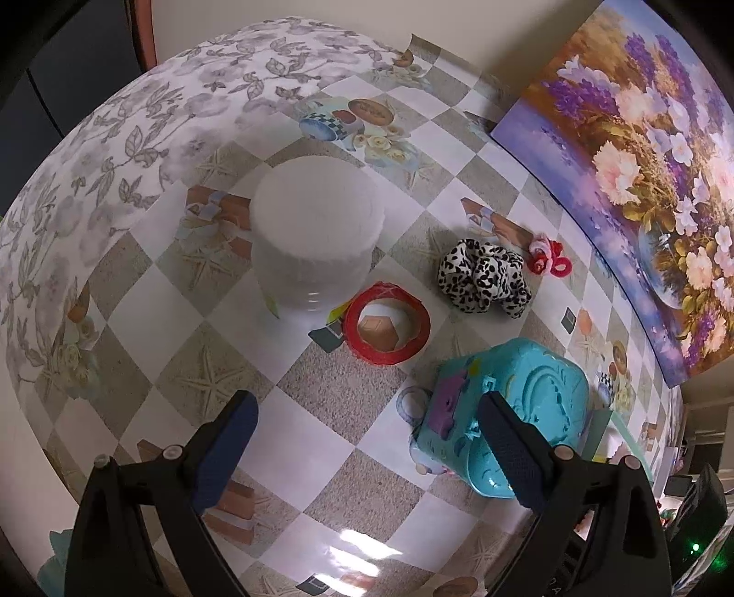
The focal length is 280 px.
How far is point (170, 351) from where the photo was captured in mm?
157

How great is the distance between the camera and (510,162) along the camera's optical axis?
27.8 cm

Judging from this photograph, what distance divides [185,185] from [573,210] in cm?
43.6

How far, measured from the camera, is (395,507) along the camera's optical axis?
16.7 centimetres

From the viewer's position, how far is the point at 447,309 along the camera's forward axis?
210 mm

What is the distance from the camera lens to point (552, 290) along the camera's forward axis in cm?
24.3

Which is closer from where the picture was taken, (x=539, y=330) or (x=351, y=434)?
(x=351, y=434)

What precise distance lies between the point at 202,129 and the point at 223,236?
141mm

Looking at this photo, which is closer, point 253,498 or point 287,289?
point 287,289

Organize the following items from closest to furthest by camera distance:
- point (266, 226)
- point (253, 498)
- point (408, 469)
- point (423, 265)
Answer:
point (266, 226) < point (253, 498) < point (408, 469) < point (423, 265)

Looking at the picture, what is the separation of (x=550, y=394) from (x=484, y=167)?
0.831ft

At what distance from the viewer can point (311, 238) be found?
90mm

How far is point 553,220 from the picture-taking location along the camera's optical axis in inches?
10.64

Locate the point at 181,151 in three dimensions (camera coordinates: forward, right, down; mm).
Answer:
(190, -174, -155)

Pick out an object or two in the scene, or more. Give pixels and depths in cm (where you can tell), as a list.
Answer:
- floral painting [642, 183]
- plain cream wall [482, 27]
- glossy checkered grey-and-white printed worktop [320, 427]: 17.1 cm
- teal case [542, 404]: 11.2 cm

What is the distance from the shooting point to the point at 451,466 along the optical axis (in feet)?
0.417

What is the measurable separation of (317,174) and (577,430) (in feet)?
0.601

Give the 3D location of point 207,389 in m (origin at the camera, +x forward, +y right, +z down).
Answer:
(0.159, -0.104, 0.048)
